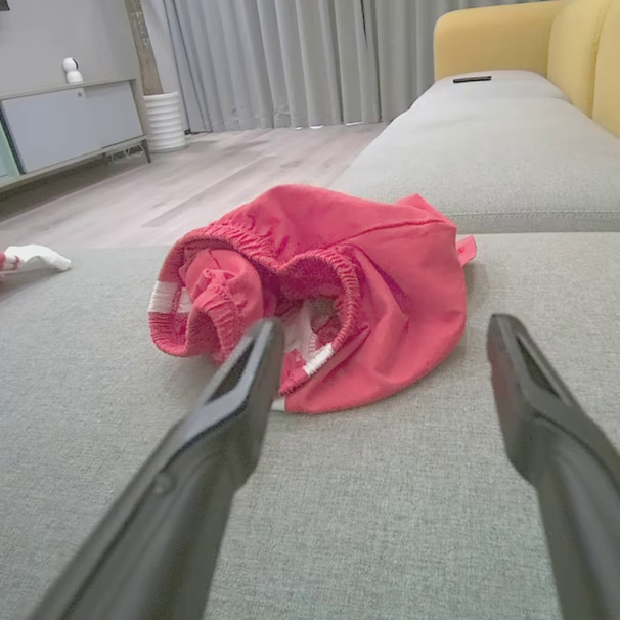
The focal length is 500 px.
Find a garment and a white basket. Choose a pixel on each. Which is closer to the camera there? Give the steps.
Garment: pixel (324, 260), depth ≈ 27.4 cm
White basket: pixel (166, 127), depth ≈ 340.3 cm
Comparison: 27.4 < 340.3
Answer: garment
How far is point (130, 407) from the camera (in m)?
0.29
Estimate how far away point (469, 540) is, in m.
0.20
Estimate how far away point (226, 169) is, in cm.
277.1
